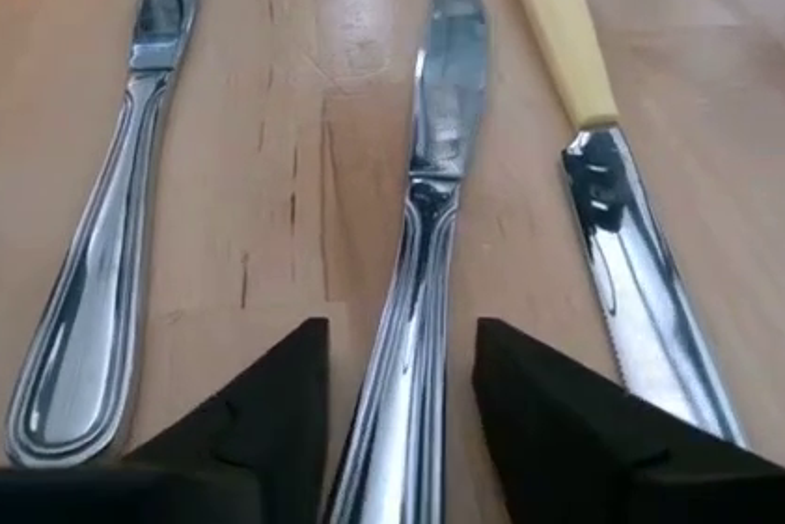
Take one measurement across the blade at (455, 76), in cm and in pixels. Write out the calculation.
True size ≈ 1.7 cm
Opposite edges: (417, 74), (486, 78)
Size in pixels = √((486 − 417)² + (78 − 74)²) = 69 px
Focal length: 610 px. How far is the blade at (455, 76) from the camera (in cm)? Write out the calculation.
Depth = focal length × true size / size in pixels = 610 × 1.7 / 69 = 15.0 cm
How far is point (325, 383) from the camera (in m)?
0.094
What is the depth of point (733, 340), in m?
0.109
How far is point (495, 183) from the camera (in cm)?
13.2
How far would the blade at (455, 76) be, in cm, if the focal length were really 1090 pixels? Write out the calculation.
Depth = focal length × true size / size in pixels = 1090 × 1.7 / 69 = 26.9 cm
